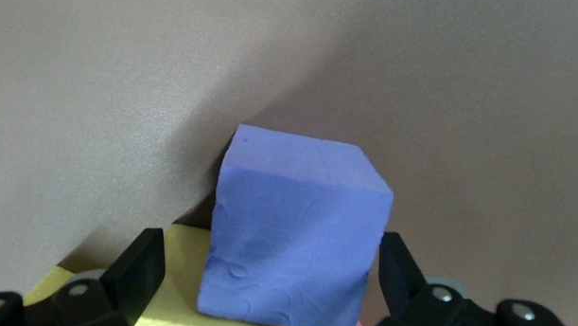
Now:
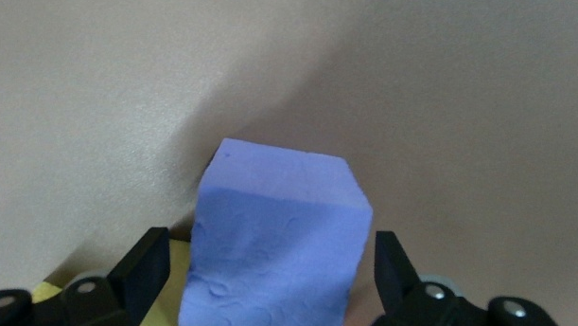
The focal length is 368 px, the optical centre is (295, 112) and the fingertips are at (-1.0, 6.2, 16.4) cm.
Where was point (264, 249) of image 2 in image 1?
[285, 231]
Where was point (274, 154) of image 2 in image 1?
[290, 140]
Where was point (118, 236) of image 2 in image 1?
[132, 222]
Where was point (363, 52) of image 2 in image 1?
[380, 40]
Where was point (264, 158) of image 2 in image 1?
[281, 143]
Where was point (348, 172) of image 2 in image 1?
[365, 159]
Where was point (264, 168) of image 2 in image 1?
[282, 152]
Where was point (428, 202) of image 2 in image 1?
[441, 191]
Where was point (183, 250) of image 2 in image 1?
[197, 237]
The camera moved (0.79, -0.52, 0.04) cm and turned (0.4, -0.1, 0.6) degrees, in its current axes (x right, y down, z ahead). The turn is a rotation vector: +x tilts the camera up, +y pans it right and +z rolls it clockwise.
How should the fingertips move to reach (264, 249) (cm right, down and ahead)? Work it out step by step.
Same point in image 1: (285, 231)
Lens distortion: small
Corrected for the turn = (285, 231) rotated by (-0.4, 0.1, -0.6) degrees = (287, 234)
Parallax in x = 287 - 264 = 23 px
Pixels from centre = 287 - 295 = -8 px
Depth = (focal length * move right - pixels from centre * move ahead) / parallax = (368 * 0.79 - (-8) * 0.04) / 23 = (290.72 - (-0.32)) / 23 = 291.04 / 23 = 12.7 cm
Right of the camera = (x - centre x) * depth / focal length = (264 - 295) * 12.7 / 368 = -1.1 cm
Down from the camera = (y - centre y) * depth / focal length = (249 - 112) * 12.7 / 368 = 4.7 cm
Offset = (right, down, depth) - fingertips = (-1.1, 4.7, 12.7) - (-1.0, 6.2, 16.4) = (-0.1, -1.5, -3.7) cm
Between the fingers? maybe
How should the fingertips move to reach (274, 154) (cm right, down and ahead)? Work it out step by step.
Same point in image 1: (290, 140)
Lens distortion: small
Corrected for the turn = (290, 140) rotated by (-0.4, 0.1, -0.6) degrees = (291, 143)
Parallax in x = 291 - 274 = 17 px
Pixels from centre = 291 - 295 = -4 px
Depth = (focal length * move right - pixels from centre * move ahead) / parallax = (368 * 0.79 - (-4) * 0.04) / 17 = (290.72 - (-0.16)) / 17 = 290.88 / 17 = 17.1 cm
Right of the camera = (x - centre x) * depth / focal length = (274 - 295) * 17.1 / 368 = -1.0 cm
Down from the camera = (y - centre y) * depth / focal length = (154 - 112) * 17.1 / 368 = 2.0 cm
Offset = (right, down, depth) - fingertips = (-1.0, 2.0, 17.1) - (-1.0, 6.2, 16.4) = (0.0, -4.2, 0.7) cm
Between the fingers? no
